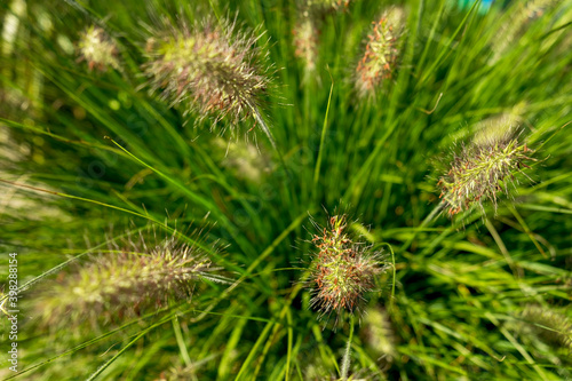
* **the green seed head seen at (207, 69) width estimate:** 4.1 centimeters
